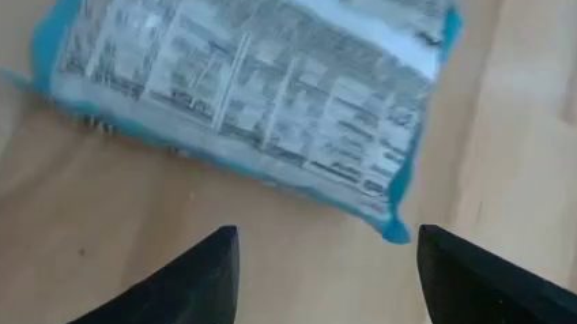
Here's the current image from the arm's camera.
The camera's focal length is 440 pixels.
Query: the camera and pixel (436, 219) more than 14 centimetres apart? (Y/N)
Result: Y.
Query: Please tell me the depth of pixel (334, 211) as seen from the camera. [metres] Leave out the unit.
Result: 0.186
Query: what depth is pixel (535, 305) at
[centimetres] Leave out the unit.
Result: 6.6
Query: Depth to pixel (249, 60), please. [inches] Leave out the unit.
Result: 5.2
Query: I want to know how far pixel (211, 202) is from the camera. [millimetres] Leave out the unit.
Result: 161
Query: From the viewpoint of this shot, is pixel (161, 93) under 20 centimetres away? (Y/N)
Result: Y.
